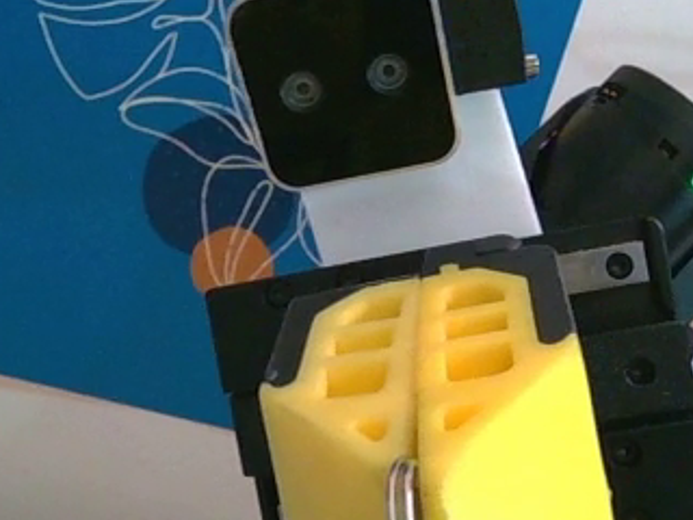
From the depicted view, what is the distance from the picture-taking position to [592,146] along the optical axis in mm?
247

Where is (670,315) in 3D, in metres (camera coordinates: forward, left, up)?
(0.182, -0.070, -0.012)

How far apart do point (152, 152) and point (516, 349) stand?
52.3 cm

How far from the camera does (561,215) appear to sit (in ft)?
0.804

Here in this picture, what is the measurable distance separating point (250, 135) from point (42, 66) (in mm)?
149

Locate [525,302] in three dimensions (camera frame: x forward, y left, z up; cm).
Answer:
(14.1, -3.0, -0.7)

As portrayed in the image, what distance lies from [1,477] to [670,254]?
605 mm

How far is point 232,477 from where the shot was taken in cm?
69.3

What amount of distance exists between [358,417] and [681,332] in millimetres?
88

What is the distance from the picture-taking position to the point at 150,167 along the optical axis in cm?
61.9

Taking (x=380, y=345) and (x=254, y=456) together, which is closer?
(x=380, y=345)

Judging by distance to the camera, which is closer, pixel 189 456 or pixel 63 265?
pixel 63 265

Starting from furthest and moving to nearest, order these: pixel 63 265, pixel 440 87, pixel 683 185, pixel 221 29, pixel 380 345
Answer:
pixel 63 265
pixel 221 29
pixel 683 185
pixel 440 87
pixel 380 345

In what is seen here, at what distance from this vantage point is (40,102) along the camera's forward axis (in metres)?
0.604

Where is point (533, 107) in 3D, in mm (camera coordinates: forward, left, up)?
(609, -135, 110)

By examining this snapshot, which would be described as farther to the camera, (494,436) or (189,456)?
(189,456)

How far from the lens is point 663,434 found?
0.563 feet

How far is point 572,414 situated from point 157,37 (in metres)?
0.530

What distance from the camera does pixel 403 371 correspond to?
0.130 meters

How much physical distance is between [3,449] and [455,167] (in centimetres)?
60.0

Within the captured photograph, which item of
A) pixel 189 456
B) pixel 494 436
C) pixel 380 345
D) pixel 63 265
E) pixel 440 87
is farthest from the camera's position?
pixel 189 456

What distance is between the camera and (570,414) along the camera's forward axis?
0.388 ft

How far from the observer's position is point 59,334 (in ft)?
2.148
